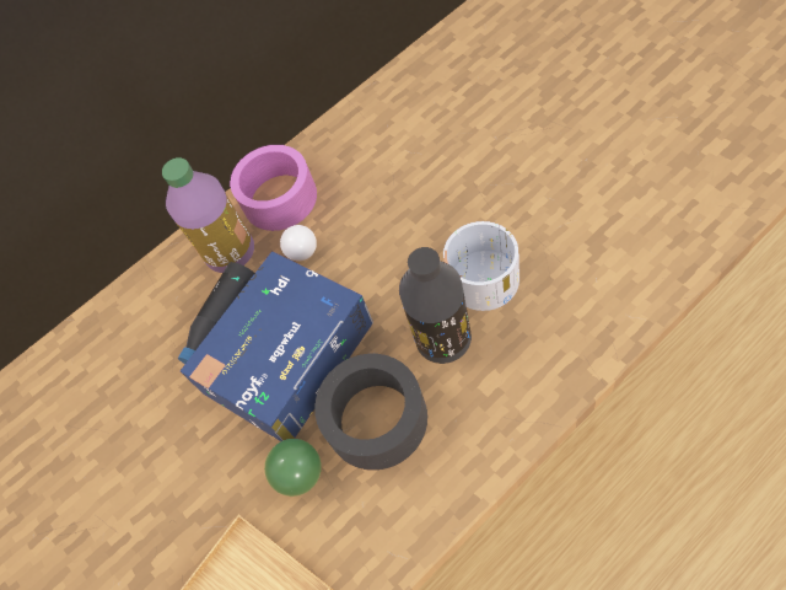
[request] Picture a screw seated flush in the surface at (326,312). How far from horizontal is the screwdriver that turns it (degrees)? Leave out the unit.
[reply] 90
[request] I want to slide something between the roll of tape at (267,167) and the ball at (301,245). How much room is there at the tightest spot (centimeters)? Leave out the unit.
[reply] 2.2
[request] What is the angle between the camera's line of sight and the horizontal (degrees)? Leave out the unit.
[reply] 59
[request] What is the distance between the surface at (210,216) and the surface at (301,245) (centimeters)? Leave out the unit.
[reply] 10.9
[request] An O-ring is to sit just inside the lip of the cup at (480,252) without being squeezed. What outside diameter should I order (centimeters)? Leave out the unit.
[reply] 7.3
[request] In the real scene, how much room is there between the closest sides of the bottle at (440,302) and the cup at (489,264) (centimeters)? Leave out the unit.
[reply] 1.4
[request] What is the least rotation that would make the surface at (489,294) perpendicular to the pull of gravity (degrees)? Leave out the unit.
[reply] 90
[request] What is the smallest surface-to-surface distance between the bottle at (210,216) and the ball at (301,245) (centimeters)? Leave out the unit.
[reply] 4.3
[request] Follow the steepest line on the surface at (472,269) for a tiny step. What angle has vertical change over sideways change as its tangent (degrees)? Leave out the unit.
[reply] 0
